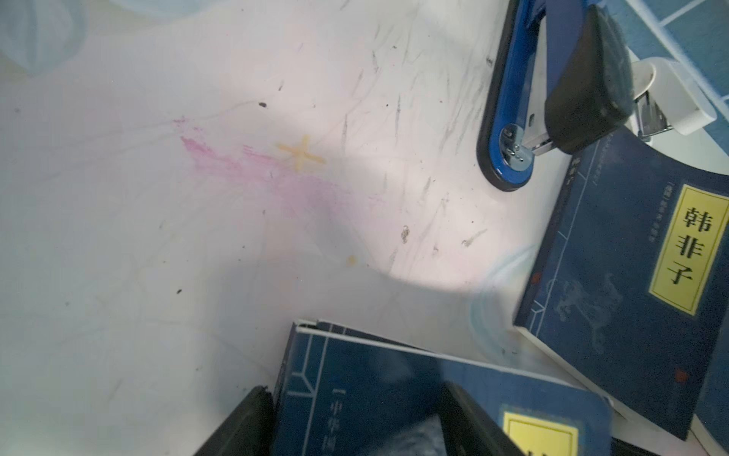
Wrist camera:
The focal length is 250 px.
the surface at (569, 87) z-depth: 0.122 meters
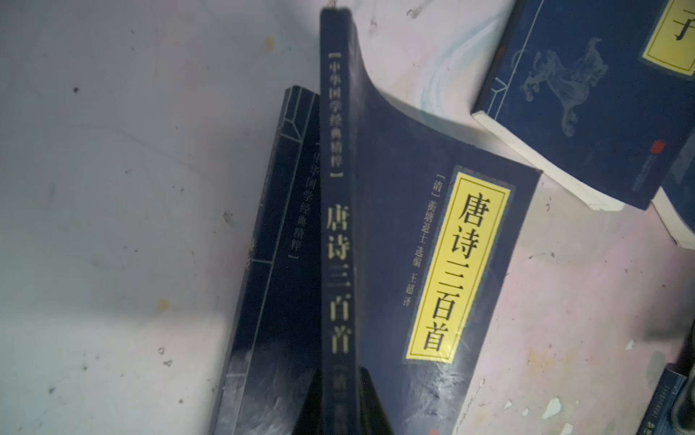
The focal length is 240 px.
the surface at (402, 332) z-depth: 0.116 meters
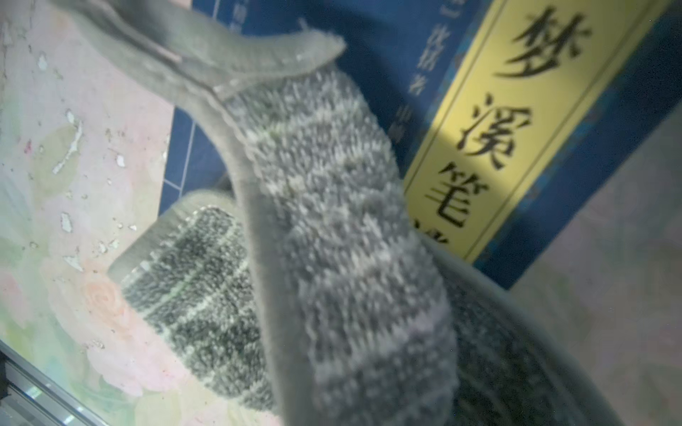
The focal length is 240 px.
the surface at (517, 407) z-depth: 0.063 meters
